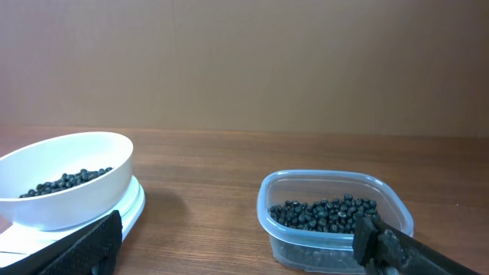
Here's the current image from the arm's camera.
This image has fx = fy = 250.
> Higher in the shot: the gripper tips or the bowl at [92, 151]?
The bowl at [92, 151].
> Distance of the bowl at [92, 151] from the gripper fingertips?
37.8 cm.
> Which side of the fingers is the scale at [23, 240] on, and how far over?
Left 26.4 cm.
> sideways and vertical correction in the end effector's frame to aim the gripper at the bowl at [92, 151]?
Left 23.8 cm, down 11.2 cm.
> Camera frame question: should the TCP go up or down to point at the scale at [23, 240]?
Down.
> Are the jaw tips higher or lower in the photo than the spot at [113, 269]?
Higher.
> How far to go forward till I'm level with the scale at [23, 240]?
14.4 cm.
